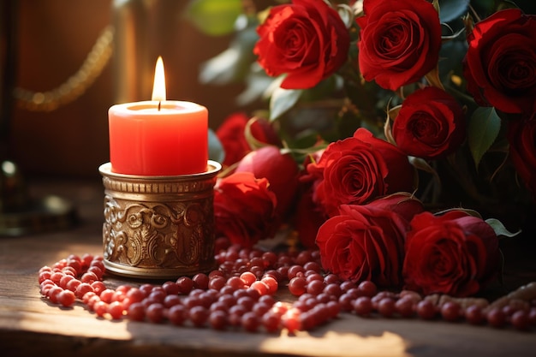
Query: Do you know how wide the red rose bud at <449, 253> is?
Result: 6.0 cm
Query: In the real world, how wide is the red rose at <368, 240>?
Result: 6.4 cm
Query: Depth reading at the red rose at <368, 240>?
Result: 74.5 cm
